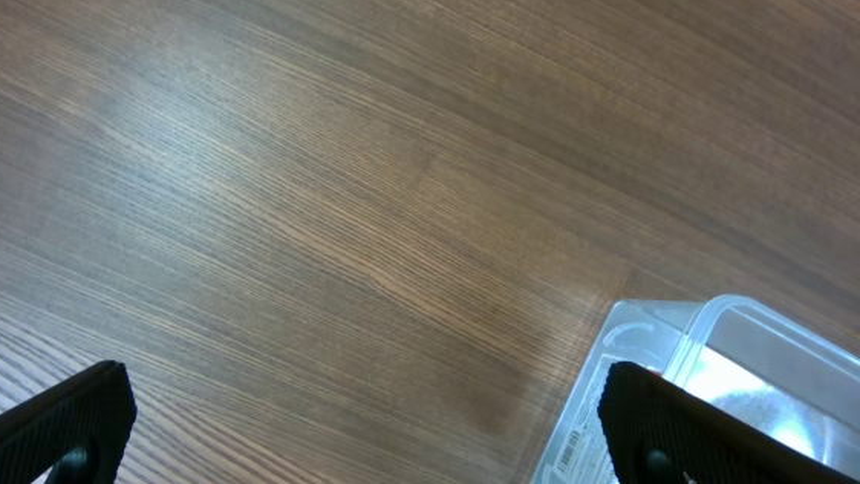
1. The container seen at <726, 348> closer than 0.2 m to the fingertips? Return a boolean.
false
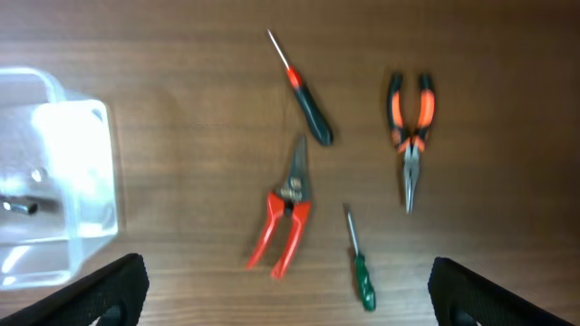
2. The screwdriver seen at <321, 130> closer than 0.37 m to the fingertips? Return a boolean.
true
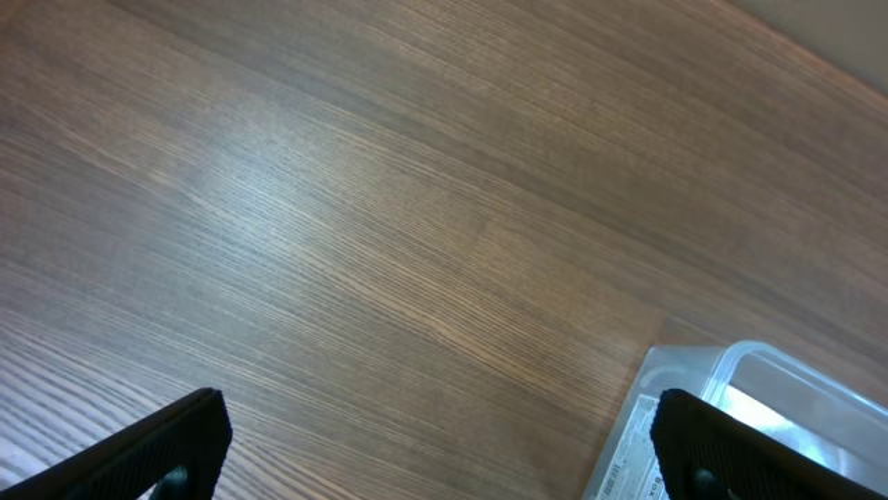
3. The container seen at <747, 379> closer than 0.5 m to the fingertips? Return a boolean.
true
